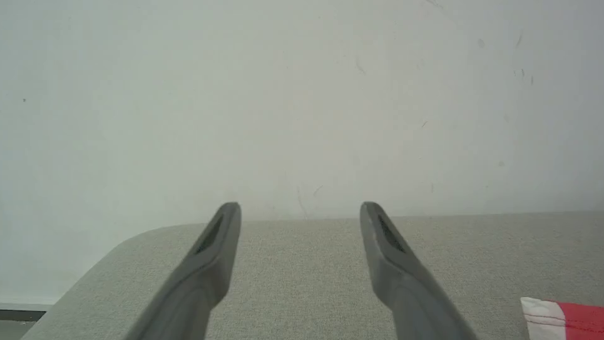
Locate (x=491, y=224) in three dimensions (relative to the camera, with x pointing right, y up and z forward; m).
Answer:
(0.241, -0.069, 0.380)

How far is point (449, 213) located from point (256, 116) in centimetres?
42.6

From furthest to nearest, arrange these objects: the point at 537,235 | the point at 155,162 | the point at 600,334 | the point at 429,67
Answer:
the point at 155,162 → the point at 429,67 → the point at 537,235 → the point at 600,334

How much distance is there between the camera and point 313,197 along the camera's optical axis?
0.61 metres

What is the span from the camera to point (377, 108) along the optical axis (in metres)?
0.53

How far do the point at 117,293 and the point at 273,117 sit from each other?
13.36 inches

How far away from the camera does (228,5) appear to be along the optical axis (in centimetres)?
47.2

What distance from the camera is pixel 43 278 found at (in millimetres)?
723

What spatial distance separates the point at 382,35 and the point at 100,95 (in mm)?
490

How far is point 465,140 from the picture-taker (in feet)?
1.80

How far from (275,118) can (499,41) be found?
0.39 metres

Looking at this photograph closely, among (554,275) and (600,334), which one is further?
(554,275)

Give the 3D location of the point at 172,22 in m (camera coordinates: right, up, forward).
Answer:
(-0.205, 0.234, 0.485)

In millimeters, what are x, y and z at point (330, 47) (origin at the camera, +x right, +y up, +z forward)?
(46, 197, 489)

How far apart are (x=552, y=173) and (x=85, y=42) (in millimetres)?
870

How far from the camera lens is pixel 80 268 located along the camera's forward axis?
27.94 inches

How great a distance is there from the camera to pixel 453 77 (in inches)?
19.77

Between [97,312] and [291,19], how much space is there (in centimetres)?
46.9

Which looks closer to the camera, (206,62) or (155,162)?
(206,62)

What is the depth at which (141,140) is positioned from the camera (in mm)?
570

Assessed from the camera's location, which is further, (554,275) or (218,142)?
(218,142)

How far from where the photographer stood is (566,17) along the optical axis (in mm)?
461

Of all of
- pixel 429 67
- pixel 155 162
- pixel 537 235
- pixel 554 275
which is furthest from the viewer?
pixel 155 162
